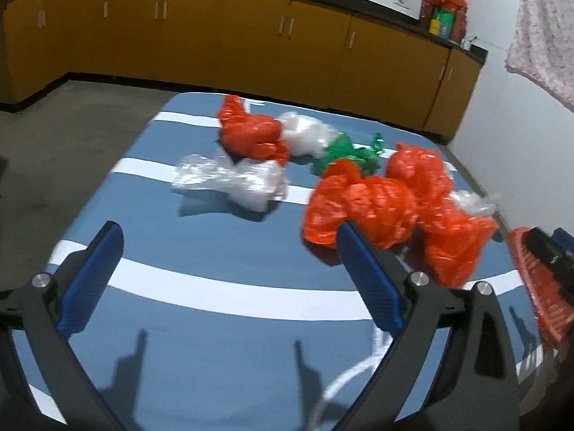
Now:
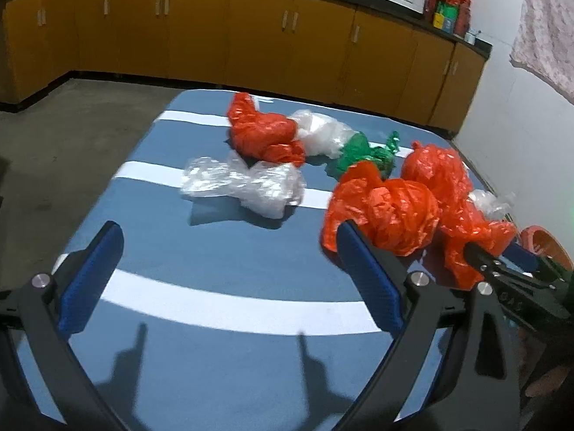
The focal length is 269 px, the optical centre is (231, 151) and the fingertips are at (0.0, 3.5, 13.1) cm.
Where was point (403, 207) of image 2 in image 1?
[380, 202]
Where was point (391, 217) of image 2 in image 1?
[368, 211]
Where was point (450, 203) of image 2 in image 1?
[428, 200]
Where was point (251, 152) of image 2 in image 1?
[238, 150]
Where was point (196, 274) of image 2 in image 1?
[184, 260]
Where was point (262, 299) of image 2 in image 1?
[246, 284]
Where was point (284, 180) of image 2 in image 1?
[267, 176]
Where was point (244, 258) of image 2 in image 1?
[229, 247]
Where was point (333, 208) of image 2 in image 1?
[313, 203]
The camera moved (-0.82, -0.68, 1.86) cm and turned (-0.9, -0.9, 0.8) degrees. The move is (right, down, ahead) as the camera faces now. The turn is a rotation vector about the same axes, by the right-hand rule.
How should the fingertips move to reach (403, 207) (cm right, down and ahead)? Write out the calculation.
Match in image 1: (380, 202)
Lens distortion: too large to triangulate
Estimated depth ≈ 18.1 cm
Right of the camera ≈ 13.8 cm
Down from the camera ≈ 4.5 cm
From the fingertips = (right, down, depth) - fingertips = (13.8, 4.5, 18.1) - (0.0, 3.5, 13.1) = (13.8, 1.0, 5.0) cm
Would closing now pinch that exact spot? no
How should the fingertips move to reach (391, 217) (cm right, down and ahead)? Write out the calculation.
Match in image 1: (368, 211)
Lens distortion: too large to triangulate
Estimated depth ≈ 18.4 cm
Right of the camera ≈ 12.9 cm
Down from the camera ≈ 5.3 cm
From the fingertips = (right, down, depth) - fingertips = (12.9, 5.3, 18.4) - (0.0, 3.5, 13.1) = (12.9, 1.8, 5.3) cm
Would closing now pinch that exact spot? no
